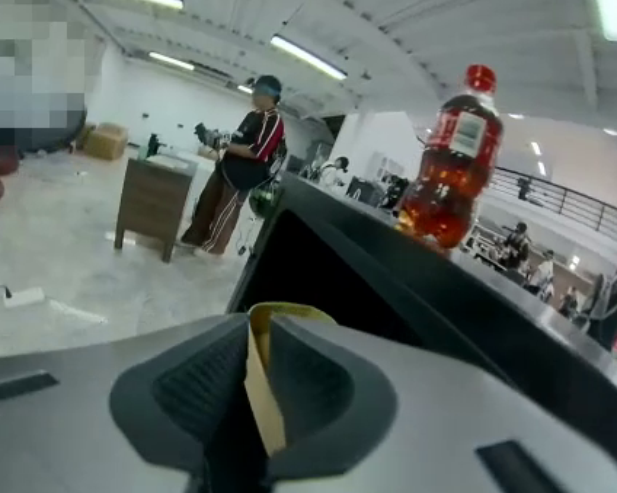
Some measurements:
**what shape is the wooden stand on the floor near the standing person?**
It's boxy, with flat rectangular sides and short legs.

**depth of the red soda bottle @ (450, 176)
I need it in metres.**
The z-distance from the camera to the red soda bottle @ (450, 176) is 0.17 meters.

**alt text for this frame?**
Gripper view of a busy workshop

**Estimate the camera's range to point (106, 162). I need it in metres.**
The distance from the camera to point (106, 162) is 2.72 meters.

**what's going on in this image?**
A gripper holds something yellowish near a dark ledge with a red-capped bottle on it, while people stand around a large white room in the background.

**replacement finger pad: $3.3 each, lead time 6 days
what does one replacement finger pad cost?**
One replacement finger pad costs $3.3.

